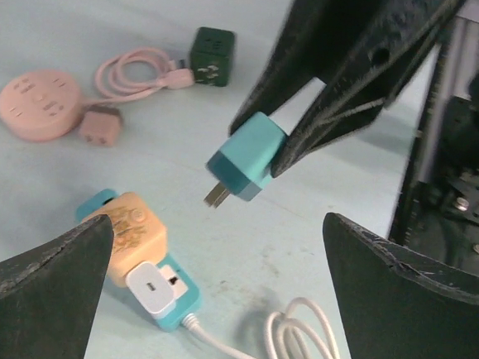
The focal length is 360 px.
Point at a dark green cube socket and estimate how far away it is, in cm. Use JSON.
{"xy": [212, 51], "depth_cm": 46.9}
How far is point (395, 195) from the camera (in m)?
0.43
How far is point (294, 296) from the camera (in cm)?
36.6
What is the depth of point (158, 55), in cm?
52.8
